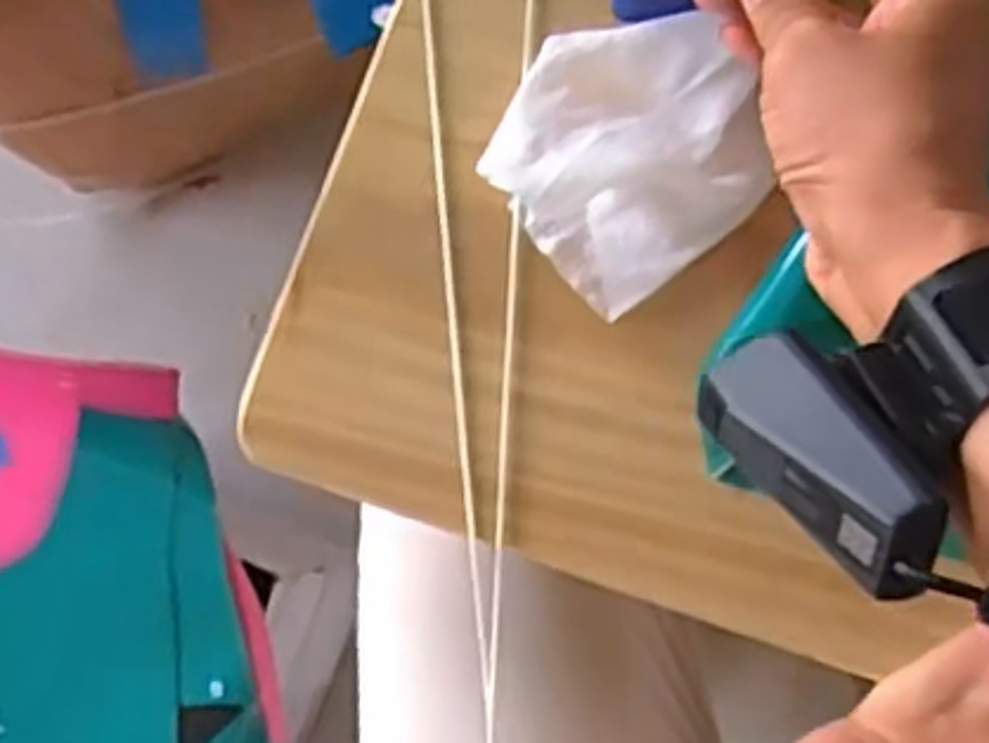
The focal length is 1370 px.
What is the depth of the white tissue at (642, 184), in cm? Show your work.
Edge pixels: (528, 237), (749, 65)
Actual size ≈ 9.7 cm
Size in pixels = √((749 − 528)² + (237 − 65)²) = 280 px
Depth = focal length × actual size ÷ size in pixels = 1370 × 9.7 ÷ 280 = 47.5 cm
